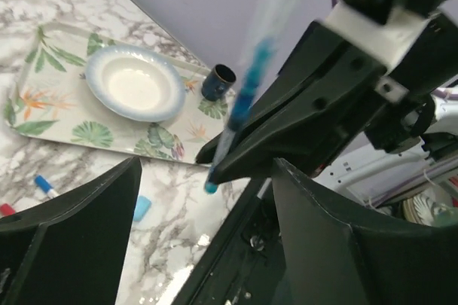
[INFO] tool tip to the light blue cap at pixel [144, 203] along axis (cm): 14.3
[INFO] left or right the light blue cap at pixel [144, 203]: left
